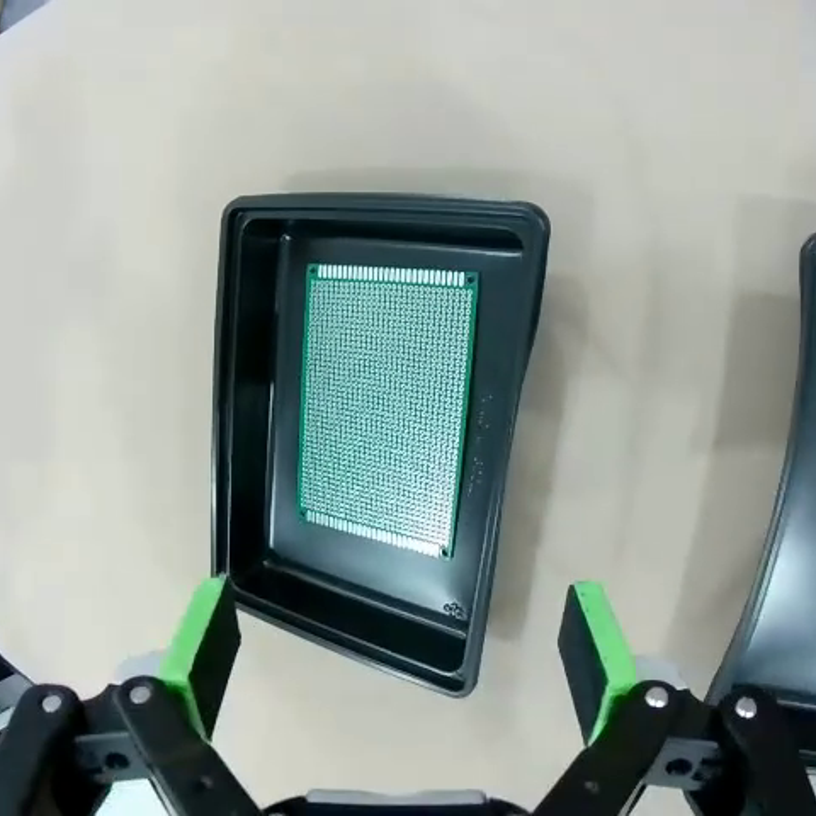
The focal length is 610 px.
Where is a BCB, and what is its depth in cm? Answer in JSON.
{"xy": [385, 410], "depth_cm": 25.9}
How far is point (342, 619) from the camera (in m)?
0.27
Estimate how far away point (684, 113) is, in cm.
18.5
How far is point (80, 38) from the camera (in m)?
0.32
